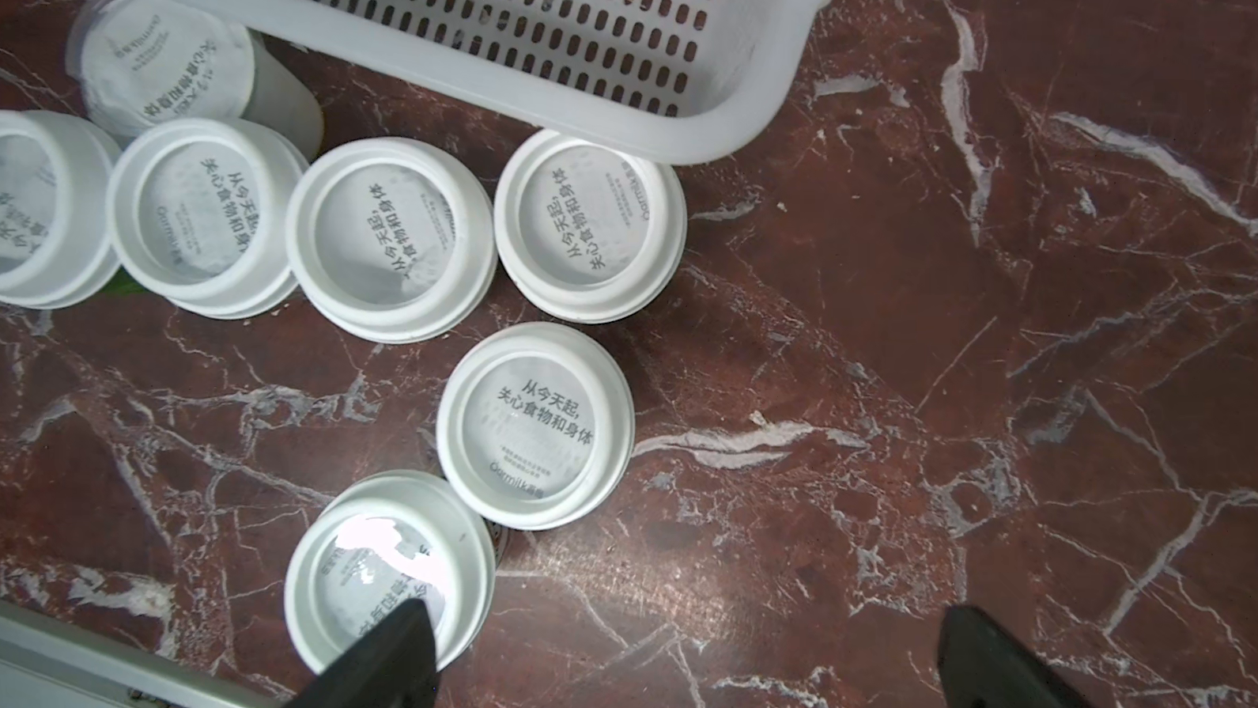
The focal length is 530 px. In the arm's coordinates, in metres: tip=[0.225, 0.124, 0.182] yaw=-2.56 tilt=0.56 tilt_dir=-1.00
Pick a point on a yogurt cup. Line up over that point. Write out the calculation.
Yogurt cup: at (590, 208)
Spot straight below the gripper: (686, 474)
Offset right in the picture ≈ -0.038 m
Offset up in the picture ≈ 0.104 m
Picture right, in the arm's axes = (cos(yaw), sin(yaw)) = (cos(-2.56), sin(-2.56)) = (-0.836, -0.549)
Picture up, in the arm's axes = (-sin(yaw), cos(yaw)) = (0.549, -0.836)
Move = offset right * picture right + offset up * picture up = -0.038 * (-0.836, -0.549) + 0.104 * (0.549, -0.836) = (0.089, -0.066) m
Target = tip + move = (0.225, 0.124) + (0.089, -0.066) = (0.314, 0.058) m
Length of the move = sqrt(0.089^2 + (-0.066)^2) = 0.111 m
Lined up before the move (within 0.02 m)? 0.111 >= 0.02, so no
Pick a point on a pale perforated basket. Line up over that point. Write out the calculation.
Pale perforated basket: at (606, 0)
Spot straight below the gripper: (686, 474)
Offset right in the picture ≈ -0.042 m
Offset up in the picture ≈ 0.223 m
Picture right, in the arm's axes = (cos(yaw), sin(yaw)) = (cos(-2.56), sin(-2.56)) = (-0.836, -0.549)
Picture up, in the arm's axes = (-sin(yaw), cos(yaw)) = (0.549, -0.836)
Move = offset right * picture right + offset up * picture up = -0.042 * (-0.836, -0.549) + 0.223 * (0.549, -0.836) = (0.158, -0.163) m
Target = tip + move = (0.225, 0.124) + (0.158, -0.163) = (0.383, -0.039) m
Length of the move = sqrt(0.158^2 + (-0.163)^2) = 0.227 m
Lined up before the move (within 0.02 m)? 0.227 >= 0.02, so no
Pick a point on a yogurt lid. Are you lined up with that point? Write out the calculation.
Yogurt lid: at (537, 406)
Spot straight below the gripper: (686, 474)
Offset right in the picture ≈ -0.057 m
Offset up in the picture ≈ 0.034 m
Picture right, in the arm's axes = (cos(yaw), sin(yaw)) = (cos(-2.56), sin(-2.56)) = (-0.836, -0.549)
Picture up, in the arm's axes = (-sin(yaw), cos(yaw)) = (0.549, -0.836)
Move = offset right * picture right + offset up * picture up = -0.057 * (-0.836, -0.549) + 0.034 * (0.549, -0.836) = (0.066, 0.003) m
Target = tip + move = (0.225, 0.124) + (0.066, 0.003) = (0.291, 0.127) m
Length of the move = sqrt(0.066^2 + 0.003^2) = 0.066 m
Lined up (within 0.02 m)? 0.066 >= 0.02, so no
